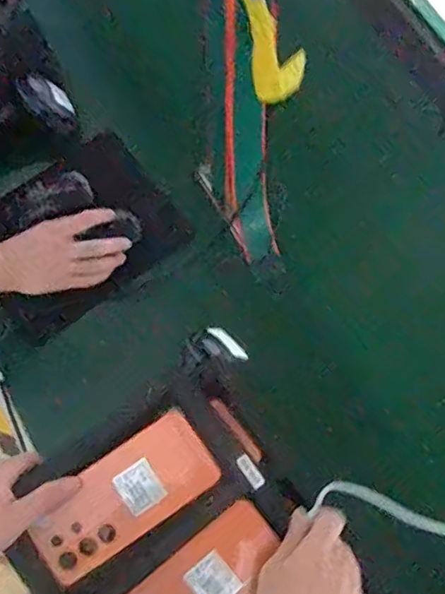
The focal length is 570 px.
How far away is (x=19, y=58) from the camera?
2.482 feet

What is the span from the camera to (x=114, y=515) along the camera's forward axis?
489 millimetres

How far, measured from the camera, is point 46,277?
0.685 metres

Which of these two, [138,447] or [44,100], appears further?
[44,100]

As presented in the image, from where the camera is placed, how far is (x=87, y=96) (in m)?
0.781

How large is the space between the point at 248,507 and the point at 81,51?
611 mm

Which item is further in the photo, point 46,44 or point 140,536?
point 46,44

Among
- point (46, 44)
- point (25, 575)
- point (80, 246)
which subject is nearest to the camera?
point (25, 575)

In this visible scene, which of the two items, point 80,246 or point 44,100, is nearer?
point 80,246

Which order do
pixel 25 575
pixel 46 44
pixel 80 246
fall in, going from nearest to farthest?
pixel 25 575 < pixel 80 246 < pixel 46 44

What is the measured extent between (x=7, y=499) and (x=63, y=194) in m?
0.414

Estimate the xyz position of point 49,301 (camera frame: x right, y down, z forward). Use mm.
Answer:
(-216, 8, 710)

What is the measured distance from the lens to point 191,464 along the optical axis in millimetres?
504

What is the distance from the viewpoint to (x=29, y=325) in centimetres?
70.5

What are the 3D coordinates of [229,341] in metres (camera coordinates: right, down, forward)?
(0.008, 0.053, 0.656)

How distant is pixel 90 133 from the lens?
776 millimetres

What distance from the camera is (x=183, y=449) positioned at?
507 mm

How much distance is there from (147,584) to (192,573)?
4.0 centimetres

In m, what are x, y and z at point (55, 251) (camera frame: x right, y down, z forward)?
(-0.196, -0.052, 0.676)

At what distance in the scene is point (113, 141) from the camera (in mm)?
770

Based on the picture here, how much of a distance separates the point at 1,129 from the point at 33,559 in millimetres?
546

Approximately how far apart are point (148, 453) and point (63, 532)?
10.0cm

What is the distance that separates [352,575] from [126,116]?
61.5 centimetres
